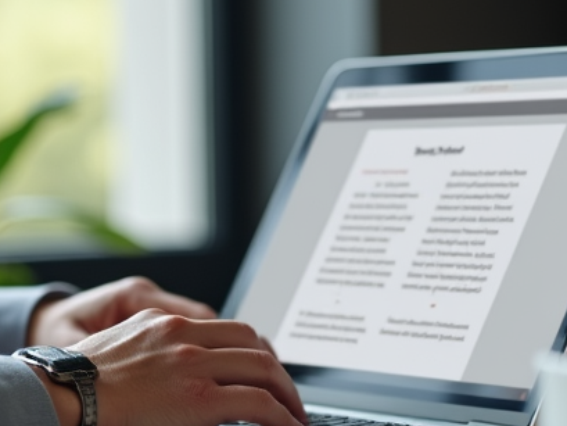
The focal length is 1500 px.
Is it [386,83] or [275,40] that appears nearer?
[386,83]

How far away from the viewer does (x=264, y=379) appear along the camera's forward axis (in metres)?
0.93

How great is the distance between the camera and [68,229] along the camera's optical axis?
8.54 ft

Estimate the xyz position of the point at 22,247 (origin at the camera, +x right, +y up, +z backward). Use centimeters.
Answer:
(-46, -6, -265)

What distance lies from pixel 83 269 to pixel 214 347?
5.80 feet

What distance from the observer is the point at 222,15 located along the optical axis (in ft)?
10.2

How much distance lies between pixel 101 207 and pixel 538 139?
77.0 inches

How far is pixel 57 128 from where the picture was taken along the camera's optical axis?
9.37 ft

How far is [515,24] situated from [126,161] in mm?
867

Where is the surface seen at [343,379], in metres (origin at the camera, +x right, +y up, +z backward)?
(0.04, -0.12, -1.11)

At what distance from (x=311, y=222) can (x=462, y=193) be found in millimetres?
147

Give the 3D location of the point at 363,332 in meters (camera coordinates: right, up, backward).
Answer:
(0.06, -0.09, -1.11)

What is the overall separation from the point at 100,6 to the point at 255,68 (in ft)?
1.22

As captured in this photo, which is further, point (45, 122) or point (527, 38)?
point (527, 38)

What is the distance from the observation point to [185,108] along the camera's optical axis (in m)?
3.09

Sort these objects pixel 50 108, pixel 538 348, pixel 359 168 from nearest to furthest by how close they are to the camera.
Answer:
1. pixel 538 348
2. pixel 359 168
3. pixel 50 108

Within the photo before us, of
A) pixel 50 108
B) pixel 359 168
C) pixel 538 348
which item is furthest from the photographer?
pixel 50 108

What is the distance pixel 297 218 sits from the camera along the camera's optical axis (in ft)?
3.96

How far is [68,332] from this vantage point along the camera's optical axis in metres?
1.16

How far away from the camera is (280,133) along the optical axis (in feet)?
10.1

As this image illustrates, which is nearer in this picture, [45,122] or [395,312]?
[395,312]

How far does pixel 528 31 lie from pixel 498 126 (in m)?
2.18

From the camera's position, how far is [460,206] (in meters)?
1.09
